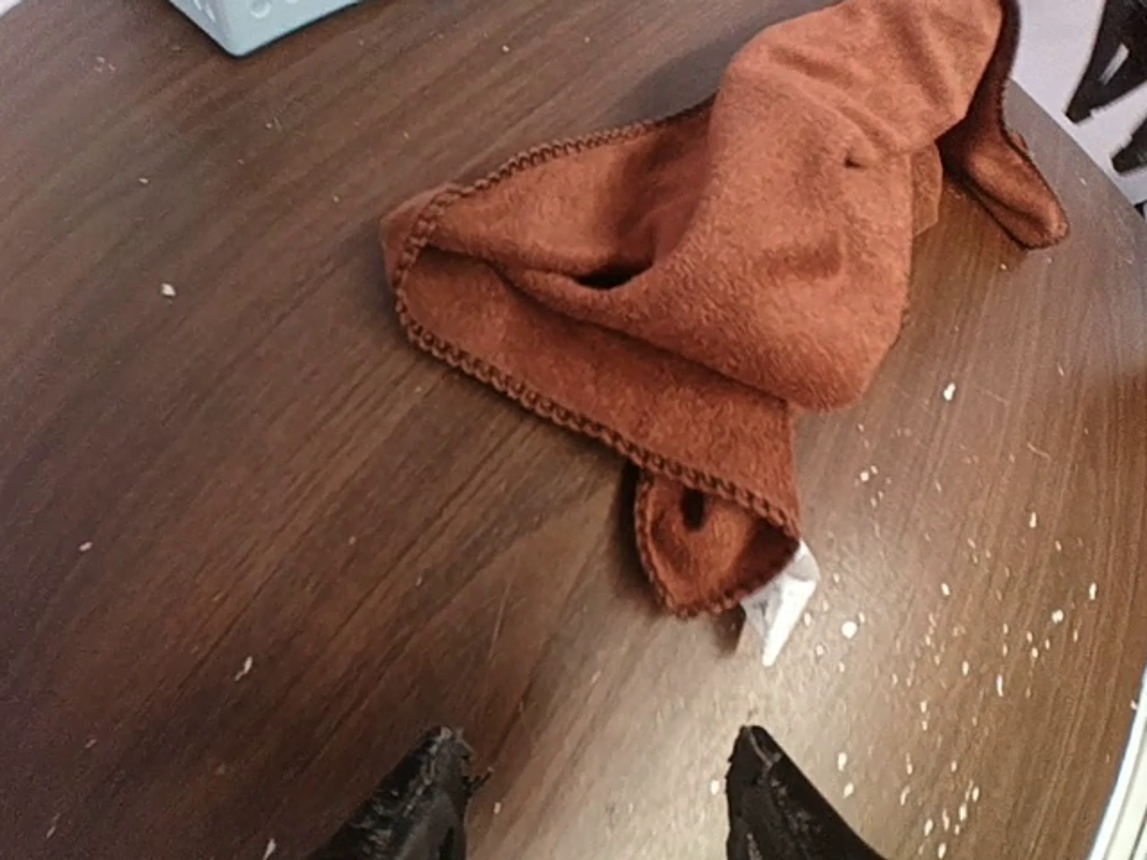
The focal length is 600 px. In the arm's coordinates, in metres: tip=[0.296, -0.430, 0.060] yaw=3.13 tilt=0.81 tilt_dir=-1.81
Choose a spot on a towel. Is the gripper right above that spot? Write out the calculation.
Towel: at (678, 285)
Where the gripper would land: (549, 729)
Gap right in the picture ≈ 0.022 m
Gap up in the picture ≈ 0.101 m
Picture right, in the arm's axes = (cos(yaw), sin(yaw)) = (cos(3.13), sin(3.13)) = (-1.000, 0.012)
Picture up, in the arm's axes = (-sin(yaw), cos(yaw)) = (-0.012, -1.000)
Move = gap right * picture right + gap up * picture up = 0.022 * (-1.000, 0.012) + 0.101 * (-0.012, -1.000) = (-0.023, -0.101) m
Goal = tip + move = (0.296, -0.430) + (-0.023, -0.101) = (0.273, -0.531) m
Length of the move = sqrt((-0.023)^2 + (-0.101)^2) = 0.104 m
Lined up (within 0.02 m)? 0.104 >= 0.02, so no
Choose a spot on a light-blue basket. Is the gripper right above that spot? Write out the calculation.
Light-blue basket: at (241, 25)
Where the gripper would land: (549, 729)
Gap right in the picture ≈ -0.133 m
Gap up in the picture ≈ 0.224 m
Picture right, in the arm's axes = (cos(yaw), sin(yaw)) = (cos(3.13), sin(3.13)) = (-1.000, 0.012)
Picture up, in the arm's axes = (-sin(yaw), cos(yaw)) = (-0.012, -1.000)
Move = gap right * picture right + gap up * picture up = -0.133 * (-1.000, 0.012) + 0.224 * (-0.012, -1.000) = (0.130, -0.226) m
Goal = tip + move = (0.296, -0.430) + (0.130, -0.226) = (0.426, -0.656) m
Length of the move = sqrt(0.130^2 + (-0.226)^2) = 0.261 m
Lined up (within 0.02 m)? 0.261 >= 0.02, so no
